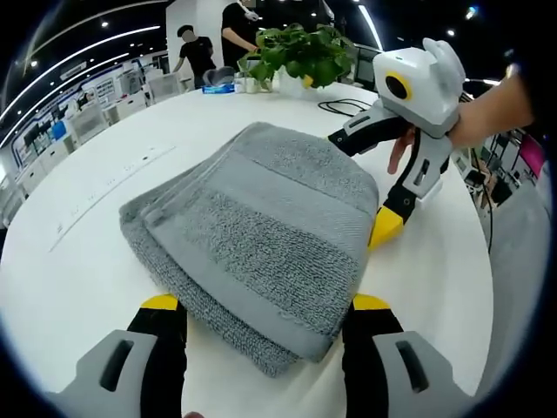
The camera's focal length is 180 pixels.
### Is the grey towel at column 261, row 226 further back in the scene than the blue box at column 223, row 87?
no

### From the camera, how far is pixel column 285, row 192? Round it.
about 14 centimetres

### From where this photo was taken, how far away is pixel column 421, row 260? Round it.
about 14 centimetres

